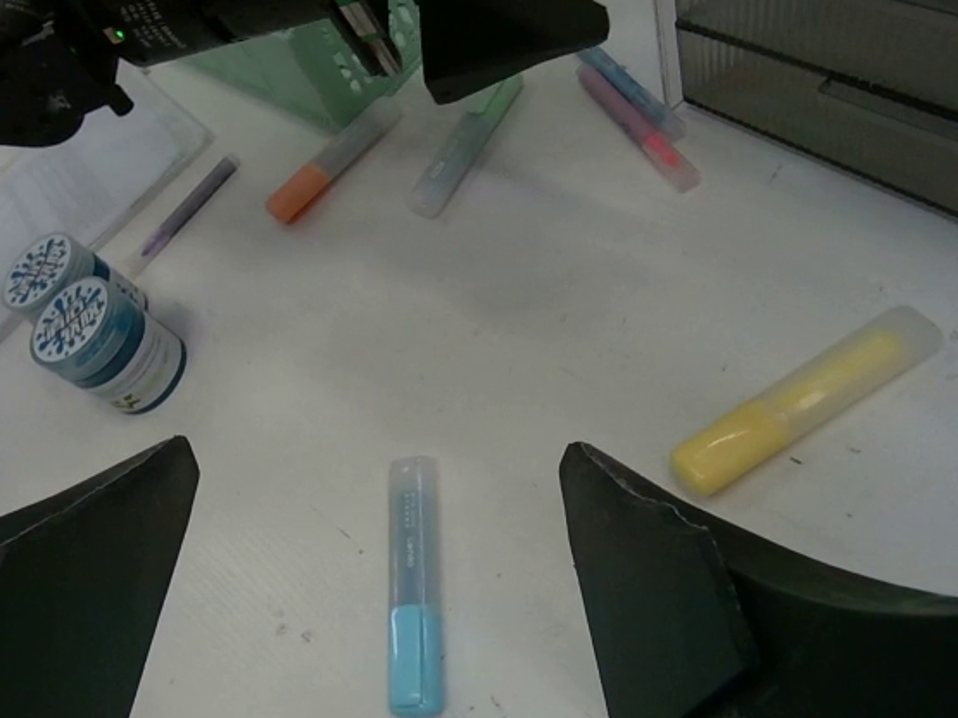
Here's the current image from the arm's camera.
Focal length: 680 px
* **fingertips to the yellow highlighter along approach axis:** 9 centimetres
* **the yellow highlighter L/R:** right
